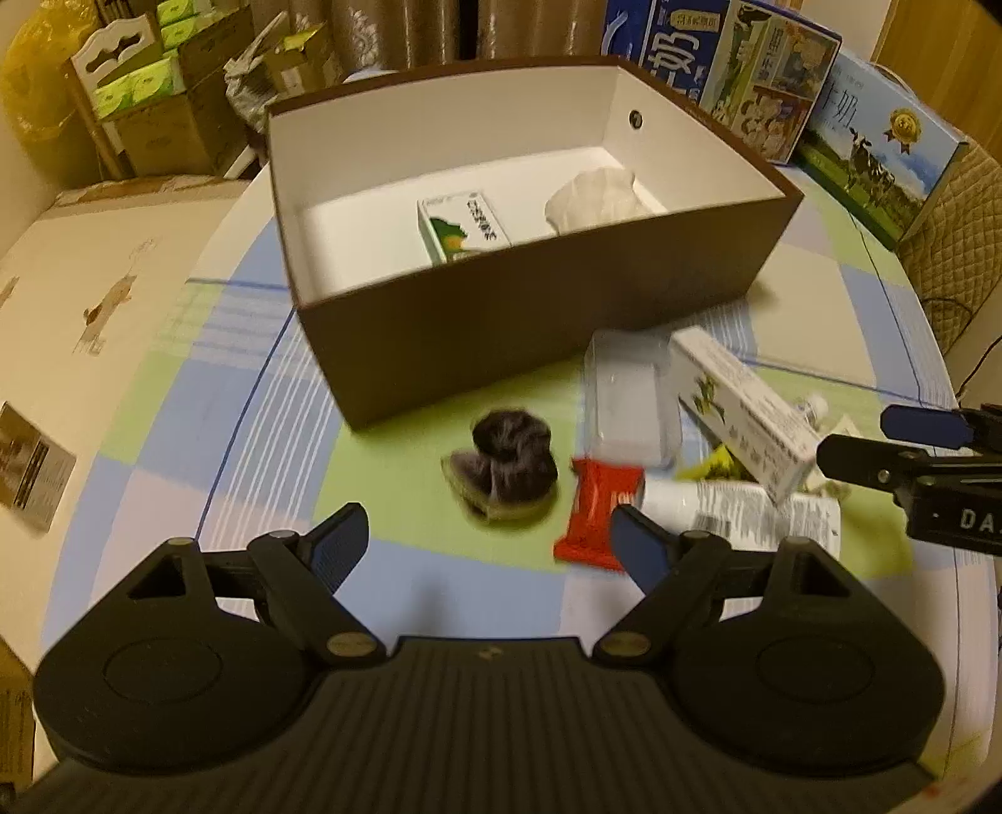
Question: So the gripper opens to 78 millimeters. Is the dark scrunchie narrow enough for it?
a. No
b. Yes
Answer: b

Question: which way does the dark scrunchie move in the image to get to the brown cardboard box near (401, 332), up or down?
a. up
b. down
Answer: a

